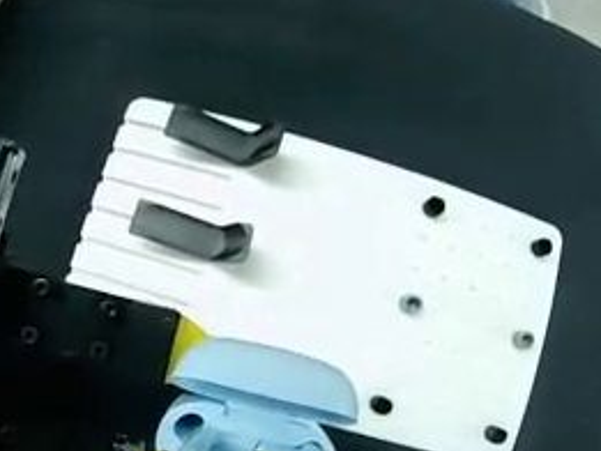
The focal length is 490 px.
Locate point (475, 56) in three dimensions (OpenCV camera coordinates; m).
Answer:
(0.133, -0.126, 0.332)

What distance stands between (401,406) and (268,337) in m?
0.09

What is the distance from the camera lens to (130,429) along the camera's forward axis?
122 millimetres

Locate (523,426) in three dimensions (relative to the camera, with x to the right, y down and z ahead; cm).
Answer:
(15.3, 12.6, 27.7)

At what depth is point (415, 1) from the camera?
1.112ft

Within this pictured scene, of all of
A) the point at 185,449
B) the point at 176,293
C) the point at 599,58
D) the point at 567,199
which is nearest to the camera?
the point at 185,449

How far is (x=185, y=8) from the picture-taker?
0.32m

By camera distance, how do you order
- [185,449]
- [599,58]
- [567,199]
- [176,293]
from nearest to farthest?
[185,449], [176,293], [567,199], [599,58]

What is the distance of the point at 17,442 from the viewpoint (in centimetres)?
11.1

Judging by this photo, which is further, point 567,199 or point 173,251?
point 567,199

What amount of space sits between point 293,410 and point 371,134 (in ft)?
0.75

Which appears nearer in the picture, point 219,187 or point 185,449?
point 185,449

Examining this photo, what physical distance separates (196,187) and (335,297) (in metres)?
0.10

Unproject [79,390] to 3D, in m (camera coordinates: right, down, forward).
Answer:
(-0.060, 0.045, 0.118)

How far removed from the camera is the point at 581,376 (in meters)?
0.29

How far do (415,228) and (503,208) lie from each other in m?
0.07

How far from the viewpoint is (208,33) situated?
320 millimetres

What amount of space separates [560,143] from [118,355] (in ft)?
1.09

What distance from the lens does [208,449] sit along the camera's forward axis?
0.10 metres

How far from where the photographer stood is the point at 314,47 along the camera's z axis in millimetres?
322

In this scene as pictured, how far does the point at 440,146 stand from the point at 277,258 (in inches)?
5.25

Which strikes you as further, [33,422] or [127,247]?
[127,247]

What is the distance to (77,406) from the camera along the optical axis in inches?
4.64
